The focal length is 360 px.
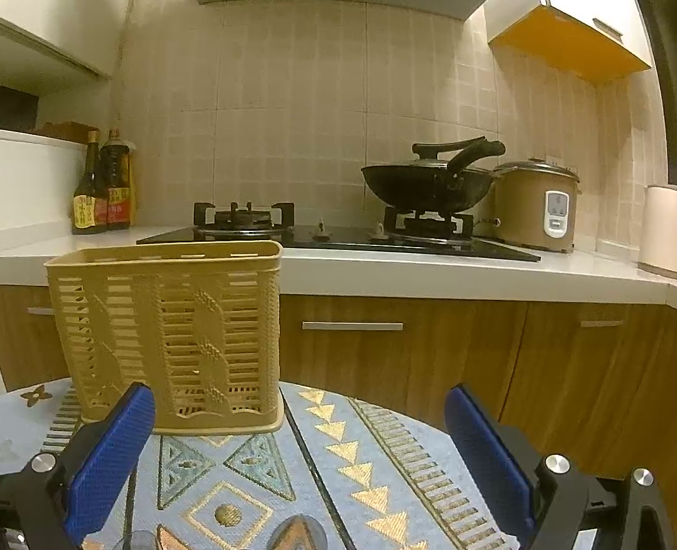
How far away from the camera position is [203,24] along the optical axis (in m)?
0.888

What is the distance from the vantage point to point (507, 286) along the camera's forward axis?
51.6 cm

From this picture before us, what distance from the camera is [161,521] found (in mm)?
165

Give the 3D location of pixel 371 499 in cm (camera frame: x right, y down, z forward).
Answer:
(2.6, 15.0, 20.7)

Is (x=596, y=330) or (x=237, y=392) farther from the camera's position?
(x=596, y=330)

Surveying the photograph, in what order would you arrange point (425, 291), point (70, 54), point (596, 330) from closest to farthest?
point (425, 291) < point (596, 330) < point (70, 54)

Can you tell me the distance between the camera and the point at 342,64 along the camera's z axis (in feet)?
3.189

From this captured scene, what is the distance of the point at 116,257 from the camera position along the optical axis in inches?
10.83

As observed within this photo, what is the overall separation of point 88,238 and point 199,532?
0.739 meters

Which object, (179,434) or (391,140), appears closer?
(179,434)

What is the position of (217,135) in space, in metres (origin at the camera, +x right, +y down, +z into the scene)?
(-0.355, -0.426, 0.976)

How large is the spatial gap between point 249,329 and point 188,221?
886mm

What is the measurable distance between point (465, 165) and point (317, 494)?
1.927ft

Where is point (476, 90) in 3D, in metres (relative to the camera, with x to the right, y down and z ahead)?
(0.477, -0.620, 1.029)

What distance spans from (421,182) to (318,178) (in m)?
0.409

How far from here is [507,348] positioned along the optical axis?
0.560 m

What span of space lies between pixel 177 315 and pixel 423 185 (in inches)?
23.70

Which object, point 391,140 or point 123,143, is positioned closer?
point 123,143

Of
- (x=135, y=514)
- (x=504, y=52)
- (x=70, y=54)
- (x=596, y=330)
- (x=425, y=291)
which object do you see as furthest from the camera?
(x=504, y=52)

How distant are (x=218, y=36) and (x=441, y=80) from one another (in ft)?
2.375

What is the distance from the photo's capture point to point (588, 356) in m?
0.583

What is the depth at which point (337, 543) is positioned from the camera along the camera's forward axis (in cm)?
16.9

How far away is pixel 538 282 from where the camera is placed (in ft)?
1.711
